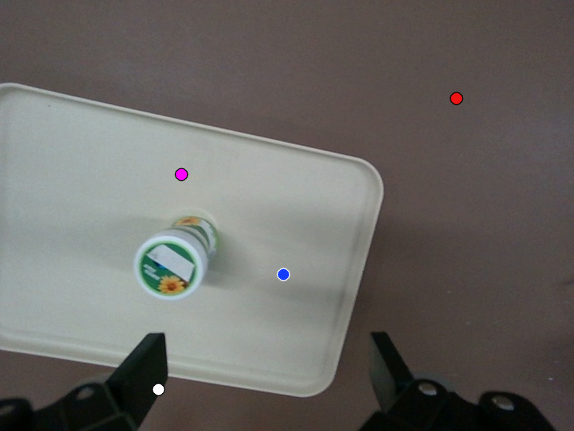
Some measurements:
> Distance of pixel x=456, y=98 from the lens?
33.8 centimetres
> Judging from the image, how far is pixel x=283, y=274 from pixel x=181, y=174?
14.5 centimetres
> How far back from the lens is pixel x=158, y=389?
12.9 centimetres
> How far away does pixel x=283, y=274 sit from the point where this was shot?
36.5 centimetres
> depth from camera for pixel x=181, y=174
34.0 centimetres
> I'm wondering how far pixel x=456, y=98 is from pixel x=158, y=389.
34.9 centimetres
